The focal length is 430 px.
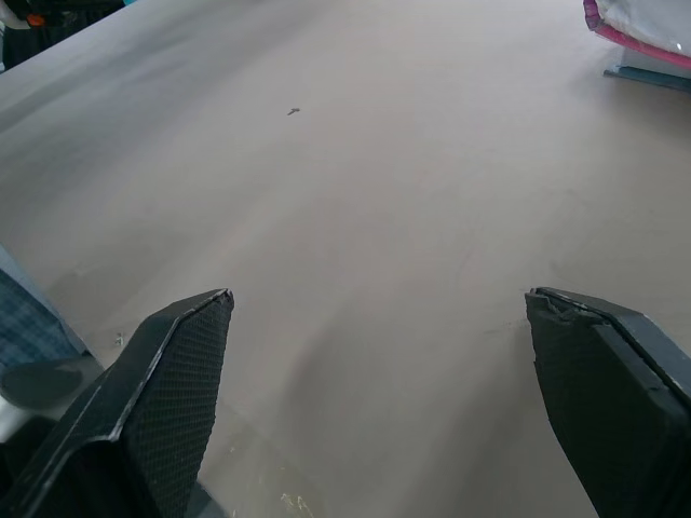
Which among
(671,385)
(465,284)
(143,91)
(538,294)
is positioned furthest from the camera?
(143,91)

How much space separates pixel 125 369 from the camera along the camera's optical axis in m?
0.063

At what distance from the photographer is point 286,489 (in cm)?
11.0

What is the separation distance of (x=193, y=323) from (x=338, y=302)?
69 mm

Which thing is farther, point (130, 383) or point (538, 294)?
point (538, 294)

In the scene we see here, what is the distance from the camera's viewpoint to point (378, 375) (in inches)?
4.81

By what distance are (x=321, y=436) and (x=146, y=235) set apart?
13.7 cm

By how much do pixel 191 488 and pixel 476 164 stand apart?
14.5cm

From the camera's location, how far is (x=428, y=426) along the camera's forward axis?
10.8 cm

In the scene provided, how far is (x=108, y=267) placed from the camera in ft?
0.647

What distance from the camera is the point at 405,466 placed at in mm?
104

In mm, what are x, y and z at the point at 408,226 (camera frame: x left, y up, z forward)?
(-26, 12, 156)

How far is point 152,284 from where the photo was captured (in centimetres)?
17.9

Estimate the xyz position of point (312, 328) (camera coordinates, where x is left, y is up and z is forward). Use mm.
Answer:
(8, -23, 139)

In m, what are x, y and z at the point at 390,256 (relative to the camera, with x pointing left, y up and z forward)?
(-0.018, 0.001, 0.150)

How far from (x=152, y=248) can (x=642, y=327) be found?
18.5 cm

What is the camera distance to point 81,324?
7.08 inches

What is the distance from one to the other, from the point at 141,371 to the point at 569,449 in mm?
76

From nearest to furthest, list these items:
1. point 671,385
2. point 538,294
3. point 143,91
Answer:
point 671,385 < point 538,294 < point 143,91

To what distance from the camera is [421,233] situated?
15.2cm

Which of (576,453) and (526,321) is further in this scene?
(526,321)
